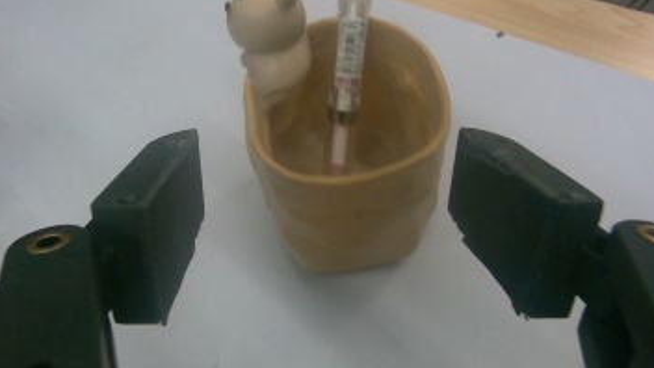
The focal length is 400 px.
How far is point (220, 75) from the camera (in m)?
0.26
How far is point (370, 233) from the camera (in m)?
0.14
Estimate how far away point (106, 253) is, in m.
0.07
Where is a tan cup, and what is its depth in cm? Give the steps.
Position in the image: (352, 218)
Endpoints: (248, 144), (443, 144)
Size in the image = 443 - 248 = 195 px
Actual size: about 5.7 cm
Distance from the camera = focal length * actual size / size in the image = 400 * 5.7 / 195 = 11.7 cm
